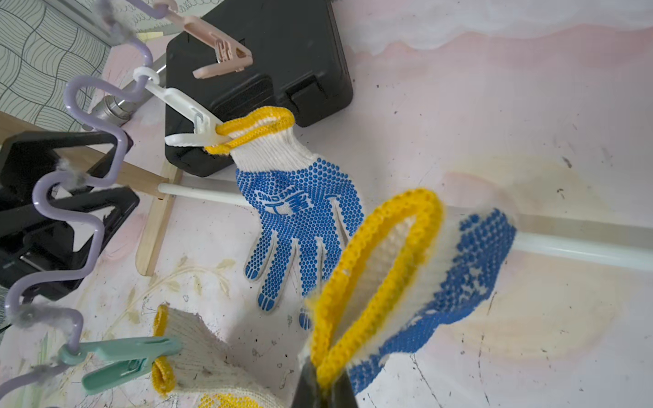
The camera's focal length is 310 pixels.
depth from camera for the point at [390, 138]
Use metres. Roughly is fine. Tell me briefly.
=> 0.31 m from the camera.
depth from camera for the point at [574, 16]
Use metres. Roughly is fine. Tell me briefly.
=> 0.27 m from the camera.
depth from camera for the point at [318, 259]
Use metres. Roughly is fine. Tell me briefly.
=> 0.30 m from the camera.
